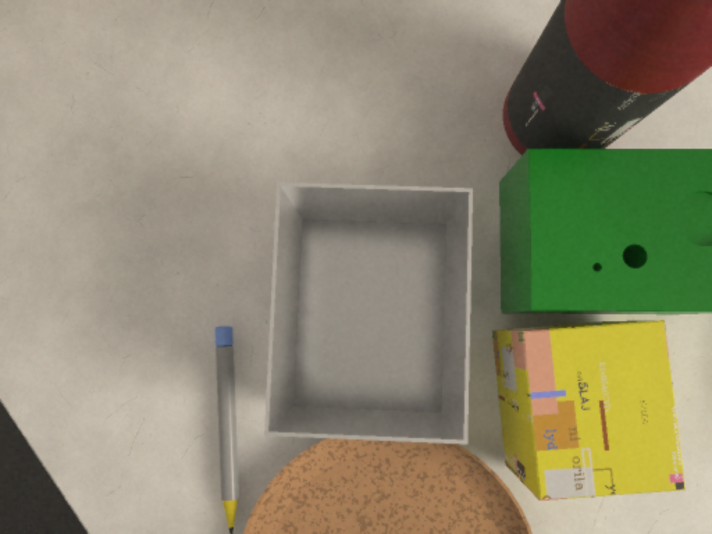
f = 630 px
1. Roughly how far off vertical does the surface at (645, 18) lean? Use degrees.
26°
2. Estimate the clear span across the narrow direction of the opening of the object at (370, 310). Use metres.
0.090 m
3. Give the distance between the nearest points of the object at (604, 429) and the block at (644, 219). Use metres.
0.004 m
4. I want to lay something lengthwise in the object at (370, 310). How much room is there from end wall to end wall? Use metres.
0.115 m
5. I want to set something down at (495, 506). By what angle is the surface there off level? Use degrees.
23°
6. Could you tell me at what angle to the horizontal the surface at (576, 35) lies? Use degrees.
90°
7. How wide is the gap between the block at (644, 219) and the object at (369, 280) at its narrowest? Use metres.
0.031 m
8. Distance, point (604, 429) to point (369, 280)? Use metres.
0.157 m
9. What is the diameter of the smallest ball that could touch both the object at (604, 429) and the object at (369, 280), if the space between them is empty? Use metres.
0.028 m
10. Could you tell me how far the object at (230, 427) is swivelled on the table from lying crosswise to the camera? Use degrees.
87°
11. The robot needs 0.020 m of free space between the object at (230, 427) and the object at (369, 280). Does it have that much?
Yep
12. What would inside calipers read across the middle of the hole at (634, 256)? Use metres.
0.012 m
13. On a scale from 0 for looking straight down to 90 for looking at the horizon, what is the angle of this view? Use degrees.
6°
